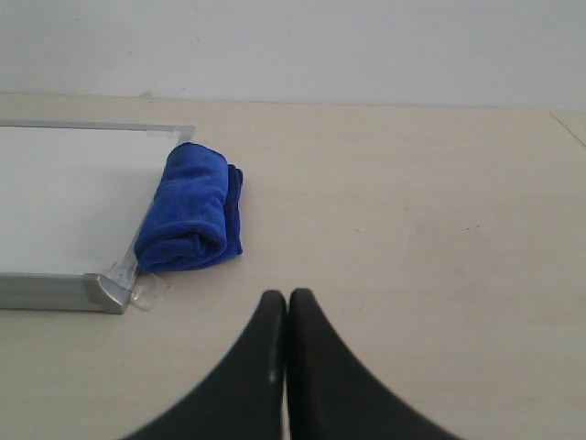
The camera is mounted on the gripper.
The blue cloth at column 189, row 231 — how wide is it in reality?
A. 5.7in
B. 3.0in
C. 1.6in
B.

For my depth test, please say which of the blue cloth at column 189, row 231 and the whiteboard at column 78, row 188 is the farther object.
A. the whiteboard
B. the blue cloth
A.

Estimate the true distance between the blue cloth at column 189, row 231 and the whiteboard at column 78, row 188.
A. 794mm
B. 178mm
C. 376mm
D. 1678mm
B.

